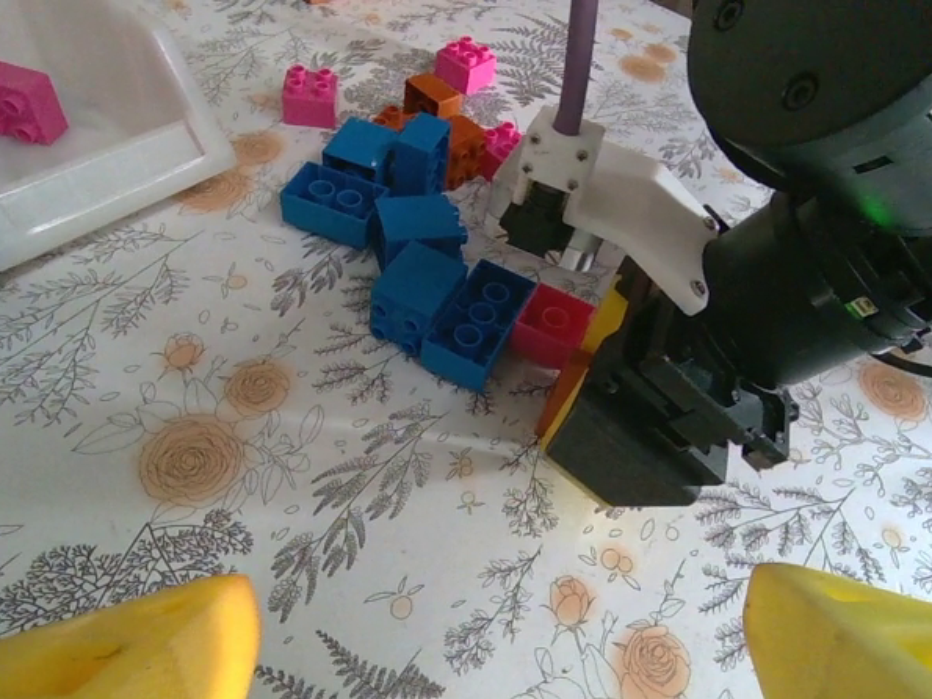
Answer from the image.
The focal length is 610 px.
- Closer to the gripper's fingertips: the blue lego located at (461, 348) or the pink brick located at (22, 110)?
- the blue lego
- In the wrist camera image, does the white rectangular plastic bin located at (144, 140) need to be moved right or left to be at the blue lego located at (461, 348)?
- right
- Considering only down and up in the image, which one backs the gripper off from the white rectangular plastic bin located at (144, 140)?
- down
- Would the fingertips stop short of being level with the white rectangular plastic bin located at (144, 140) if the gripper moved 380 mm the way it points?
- no
